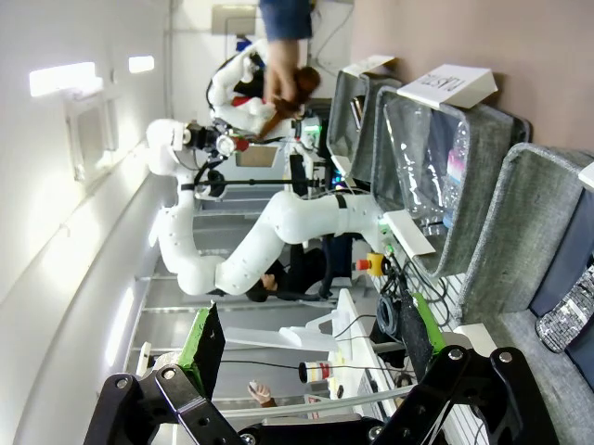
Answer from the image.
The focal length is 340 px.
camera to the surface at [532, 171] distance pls I'd say 24.2 centimetres.
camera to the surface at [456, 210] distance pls I'd say 32.9 centimetres.
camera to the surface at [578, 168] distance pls I'd say 16.3 centimetres.
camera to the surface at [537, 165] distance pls I'd say 23.8 centimetres.
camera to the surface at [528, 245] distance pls I'd say 27.9 centimetres.
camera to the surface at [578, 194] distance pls I'd say 23.0 centimetres.
